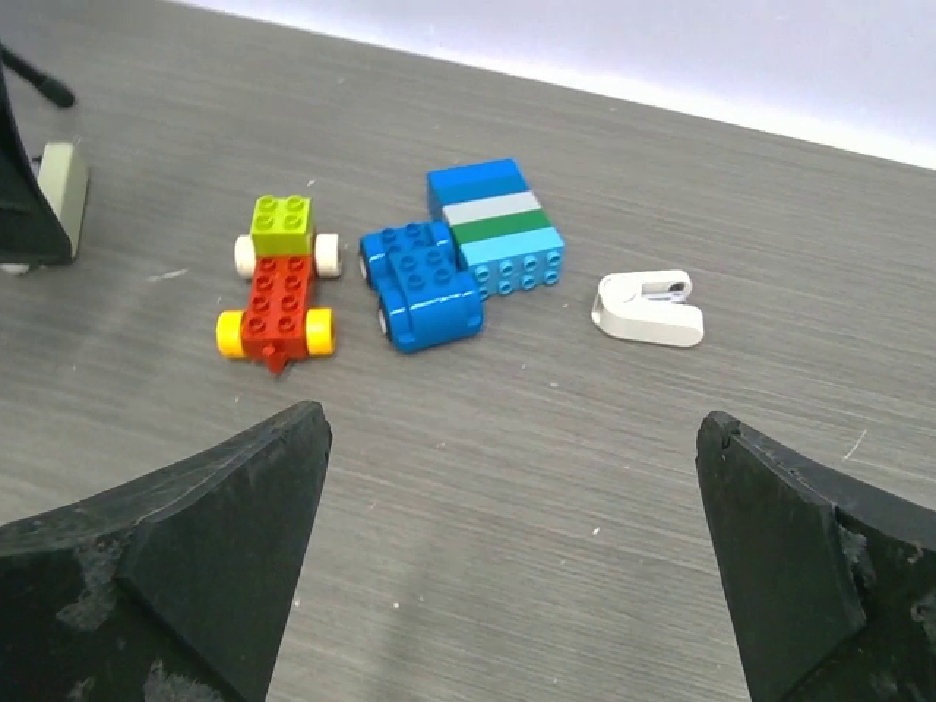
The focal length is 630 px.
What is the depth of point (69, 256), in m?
0.306
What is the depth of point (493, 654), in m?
0.280
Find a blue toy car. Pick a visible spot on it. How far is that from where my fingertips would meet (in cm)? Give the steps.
Where the fingertips would meet: at (508, 425), depth ≈ 14.9 cm
Blue toy car: at (424, 285), depth ≈ 36.4 cm
Forward = object depth - fingertip depth = 36.4 - 14.9 = 21.5 cm
Right of the fingertips ≈ -5.2 cm
Down from the fingertips ≈ -5.6 cm
Total distance = √(forward² + right² + down²) = √(21.5² + (-5.2)² + (-5.6)²) = 22.8 cm
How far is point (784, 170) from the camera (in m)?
0.528
